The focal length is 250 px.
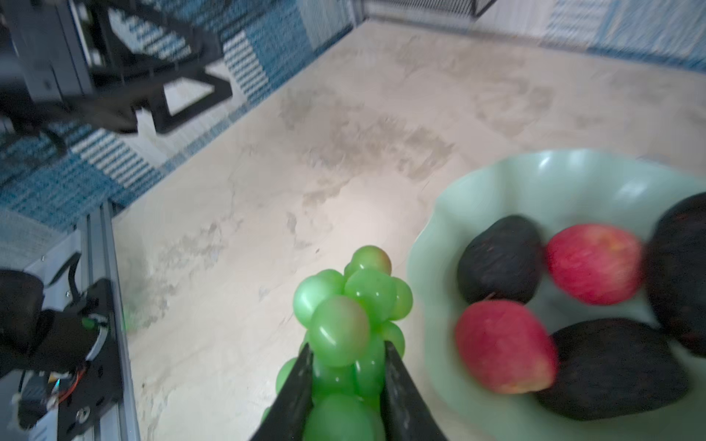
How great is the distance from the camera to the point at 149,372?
0.294m

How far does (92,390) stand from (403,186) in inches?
17.18

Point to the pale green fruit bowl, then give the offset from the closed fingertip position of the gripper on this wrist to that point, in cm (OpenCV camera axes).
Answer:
[573, 172], offset (19.8, -8.8, 12.3)

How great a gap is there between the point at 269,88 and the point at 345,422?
2.280ft

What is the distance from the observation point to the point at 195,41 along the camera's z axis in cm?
16.4

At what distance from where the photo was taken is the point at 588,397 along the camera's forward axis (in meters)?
0.153

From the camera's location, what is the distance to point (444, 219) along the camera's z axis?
0.224 m

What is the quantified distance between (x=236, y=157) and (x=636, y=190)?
53.1 cm

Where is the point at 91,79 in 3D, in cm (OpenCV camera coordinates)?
(-14.4, -7.2, 13.8)

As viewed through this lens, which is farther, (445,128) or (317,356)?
(445,128)

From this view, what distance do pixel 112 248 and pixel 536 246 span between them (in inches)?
24.23

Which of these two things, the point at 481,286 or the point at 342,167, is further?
the point at 342,167

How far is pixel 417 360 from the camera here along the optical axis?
0.224 m

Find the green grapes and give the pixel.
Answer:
[344, 317]

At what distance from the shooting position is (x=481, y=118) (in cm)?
34.9

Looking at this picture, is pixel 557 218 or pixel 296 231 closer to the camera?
pixel 557 218

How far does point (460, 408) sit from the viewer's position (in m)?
0.153

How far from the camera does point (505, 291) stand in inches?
7.19

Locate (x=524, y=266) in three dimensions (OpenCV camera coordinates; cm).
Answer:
(13.3, 3.5, 18.7)
